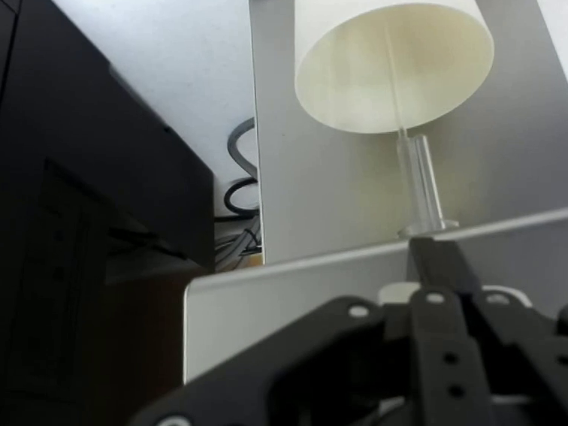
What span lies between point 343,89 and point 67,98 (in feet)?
0.76

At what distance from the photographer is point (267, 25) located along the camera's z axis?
372 millimetres

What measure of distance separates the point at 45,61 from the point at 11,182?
0.10 m

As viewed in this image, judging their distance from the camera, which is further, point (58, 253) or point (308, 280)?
point (58, 253)

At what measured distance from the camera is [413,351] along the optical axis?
0.325ft

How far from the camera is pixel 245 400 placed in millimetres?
93

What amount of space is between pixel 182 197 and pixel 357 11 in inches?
14.97

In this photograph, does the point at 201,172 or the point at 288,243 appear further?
the point at 201,172

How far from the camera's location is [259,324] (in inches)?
7.66

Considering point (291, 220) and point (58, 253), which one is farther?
point (58, 253)

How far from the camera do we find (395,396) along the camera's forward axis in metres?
0.12

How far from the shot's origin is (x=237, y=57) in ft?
1.55

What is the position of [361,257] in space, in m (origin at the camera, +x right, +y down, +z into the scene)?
(0.027, 0.016, 0.191)

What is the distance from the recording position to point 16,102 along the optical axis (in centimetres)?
35.7

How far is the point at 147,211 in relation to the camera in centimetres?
48.9

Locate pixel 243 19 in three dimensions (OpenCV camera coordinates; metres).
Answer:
(-0.031, -0.152, 0.437)

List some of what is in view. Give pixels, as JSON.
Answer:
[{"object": "clear nozzle", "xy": [421, 182]}]

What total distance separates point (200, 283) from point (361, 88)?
125 millimetres
